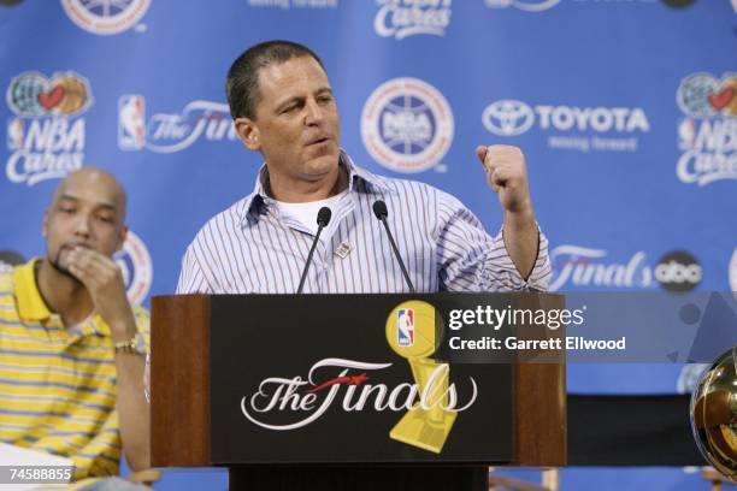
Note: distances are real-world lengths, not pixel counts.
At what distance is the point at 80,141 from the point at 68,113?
0.11 m

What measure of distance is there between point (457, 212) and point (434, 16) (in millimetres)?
2888

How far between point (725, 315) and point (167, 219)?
3.35 m

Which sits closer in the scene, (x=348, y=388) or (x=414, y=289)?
(x=348, y=388)

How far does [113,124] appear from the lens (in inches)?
359

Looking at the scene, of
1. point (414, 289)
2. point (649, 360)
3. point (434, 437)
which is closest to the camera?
point (434, 437)

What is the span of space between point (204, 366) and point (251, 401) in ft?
0.39

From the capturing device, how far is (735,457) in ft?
14.8

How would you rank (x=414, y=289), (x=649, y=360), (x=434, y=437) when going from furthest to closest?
(x=649, y=360), (x=414, y=289), (x=434, y=437)

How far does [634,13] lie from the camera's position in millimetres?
9234

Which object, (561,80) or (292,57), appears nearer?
(292,57)

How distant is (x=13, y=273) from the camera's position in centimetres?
878

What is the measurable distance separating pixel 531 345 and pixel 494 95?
4442 millimetres

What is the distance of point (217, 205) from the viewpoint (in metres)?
9.11

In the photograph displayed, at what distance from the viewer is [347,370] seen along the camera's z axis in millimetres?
4707

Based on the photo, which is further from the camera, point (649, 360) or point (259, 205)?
point (649, 360)

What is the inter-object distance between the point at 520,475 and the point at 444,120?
1318 millimetres

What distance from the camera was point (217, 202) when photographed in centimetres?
910

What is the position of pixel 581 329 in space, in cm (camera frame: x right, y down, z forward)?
(45, 18, 536)

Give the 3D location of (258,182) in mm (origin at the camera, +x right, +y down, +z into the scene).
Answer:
(-289, -166, 6625)

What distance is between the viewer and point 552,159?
9.19 meters

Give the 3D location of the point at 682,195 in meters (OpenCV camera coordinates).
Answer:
(1.13, -0.18, 9.15)

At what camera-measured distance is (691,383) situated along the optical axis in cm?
905
